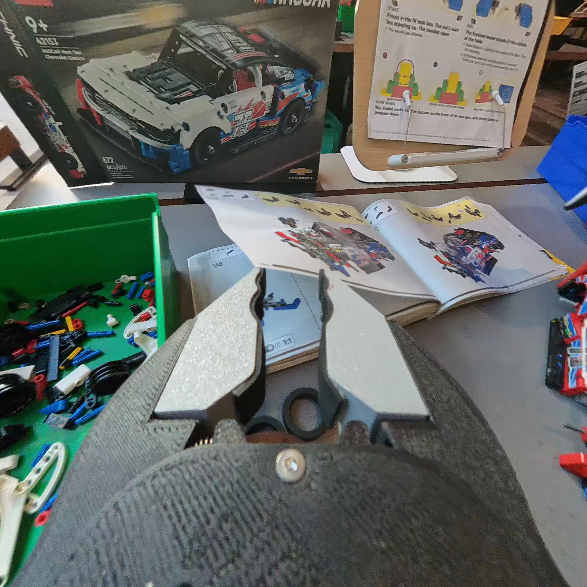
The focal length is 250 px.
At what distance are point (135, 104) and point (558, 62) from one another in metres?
5.271

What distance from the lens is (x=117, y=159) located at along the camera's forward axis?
1.372 ft

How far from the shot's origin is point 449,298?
0.924 feet

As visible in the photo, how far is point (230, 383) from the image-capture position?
0.070 m

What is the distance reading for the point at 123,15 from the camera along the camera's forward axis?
296 mm

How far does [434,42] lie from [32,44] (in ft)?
1.751

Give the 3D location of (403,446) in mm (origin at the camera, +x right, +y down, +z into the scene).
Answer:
(25, 35, 56)

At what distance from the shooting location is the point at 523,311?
31.2cm

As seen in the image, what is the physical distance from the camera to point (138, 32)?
30.8 cm

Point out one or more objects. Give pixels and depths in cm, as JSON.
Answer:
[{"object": "blue bin", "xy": [568, 159], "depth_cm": 47.9}, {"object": "sheet", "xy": [444, 79], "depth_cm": 38.0}, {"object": "black tyre", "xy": [301, 413], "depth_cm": 22.9}, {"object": "instruction booklet", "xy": [397, 254], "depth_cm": 32.4}]

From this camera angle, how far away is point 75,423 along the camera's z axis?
0.207 meters

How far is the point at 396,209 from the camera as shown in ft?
1.211

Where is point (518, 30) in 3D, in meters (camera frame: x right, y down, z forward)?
(0.349, -0.407, 0.381)

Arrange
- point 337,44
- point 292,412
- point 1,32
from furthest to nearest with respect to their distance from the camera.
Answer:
point 337,44, point 1,32, point 292,412

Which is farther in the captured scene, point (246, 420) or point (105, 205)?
point (105, 205)

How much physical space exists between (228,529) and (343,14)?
2.097 m

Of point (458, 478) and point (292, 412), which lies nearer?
point (458, 478)

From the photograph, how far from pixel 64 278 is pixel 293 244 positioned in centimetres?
27.5
